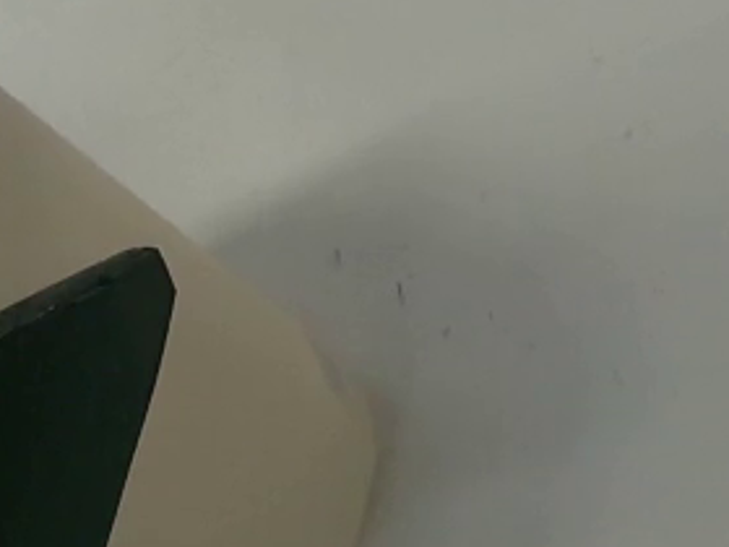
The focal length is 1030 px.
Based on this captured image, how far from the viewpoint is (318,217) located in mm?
482

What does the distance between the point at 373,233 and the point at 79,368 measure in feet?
1.125

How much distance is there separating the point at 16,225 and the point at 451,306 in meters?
0.251

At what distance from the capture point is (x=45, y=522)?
122 millimetres

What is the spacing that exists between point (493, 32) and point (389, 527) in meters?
0.228

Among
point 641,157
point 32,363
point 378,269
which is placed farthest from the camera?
point 378,269

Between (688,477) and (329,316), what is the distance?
6.64 inches

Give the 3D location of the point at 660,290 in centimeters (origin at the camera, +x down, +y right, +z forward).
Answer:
(0.7, 12.0, 40.8)

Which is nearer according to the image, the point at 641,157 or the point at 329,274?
the point at 641,157

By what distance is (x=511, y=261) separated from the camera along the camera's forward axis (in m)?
0.438

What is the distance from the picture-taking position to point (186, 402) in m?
0.290

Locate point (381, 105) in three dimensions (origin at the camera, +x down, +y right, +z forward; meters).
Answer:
(-0.081, 0.009, 0.490)

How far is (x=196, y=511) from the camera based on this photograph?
1.010 ft

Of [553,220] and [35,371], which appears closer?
[35,371]

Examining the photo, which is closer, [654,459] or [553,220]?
[654,459]

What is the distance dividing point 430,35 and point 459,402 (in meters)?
0.181

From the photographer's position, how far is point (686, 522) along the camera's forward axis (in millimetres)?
378

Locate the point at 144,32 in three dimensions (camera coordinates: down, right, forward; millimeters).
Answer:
(-132, -119, 564)

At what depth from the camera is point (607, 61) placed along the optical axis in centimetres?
45.1

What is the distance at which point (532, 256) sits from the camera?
0.435 m

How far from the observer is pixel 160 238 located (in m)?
0.275

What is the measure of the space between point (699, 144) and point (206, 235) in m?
0.234

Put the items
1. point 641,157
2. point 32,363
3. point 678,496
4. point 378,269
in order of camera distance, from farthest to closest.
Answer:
point 378,269, point 641,157, point 678,496, point 32,363
